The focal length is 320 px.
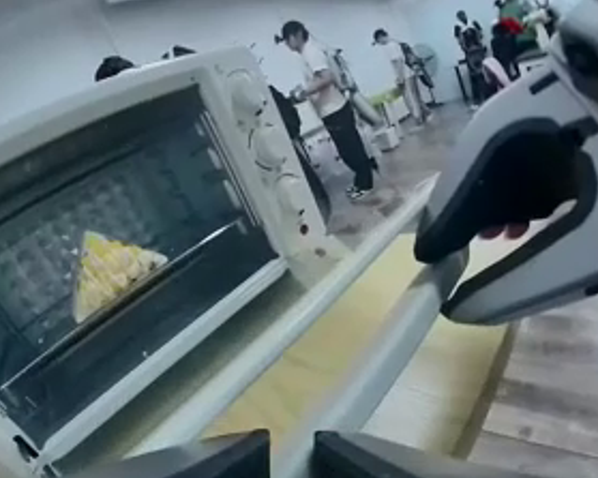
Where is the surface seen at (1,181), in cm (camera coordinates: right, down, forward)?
(-24.3, -5.5, 20.8)

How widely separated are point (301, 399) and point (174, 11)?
4.38m

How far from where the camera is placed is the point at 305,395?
22.1cm

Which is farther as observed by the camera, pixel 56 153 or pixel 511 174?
pixel 56 153

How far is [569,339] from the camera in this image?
897mm

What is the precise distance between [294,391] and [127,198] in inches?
9.59

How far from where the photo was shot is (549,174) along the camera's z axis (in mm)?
143

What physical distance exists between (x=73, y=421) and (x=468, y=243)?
33.5 cm

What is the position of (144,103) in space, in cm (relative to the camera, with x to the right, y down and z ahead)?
(-14.2, -13.0, 27.9)

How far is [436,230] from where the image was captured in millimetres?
162

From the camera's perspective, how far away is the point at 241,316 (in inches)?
13.96

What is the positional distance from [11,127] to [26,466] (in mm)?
275

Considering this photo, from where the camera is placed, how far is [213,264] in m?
0.35

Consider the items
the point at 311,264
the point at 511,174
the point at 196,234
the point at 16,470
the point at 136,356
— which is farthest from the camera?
the point at 311,264

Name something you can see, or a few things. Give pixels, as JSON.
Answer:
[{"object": "bar", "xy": [374, 337]}]

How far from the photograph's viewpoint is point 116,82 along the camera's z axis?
248 mm

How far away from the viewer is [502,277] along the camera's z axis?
125mm

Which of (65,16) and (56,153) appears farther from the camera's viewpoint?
(65,16)
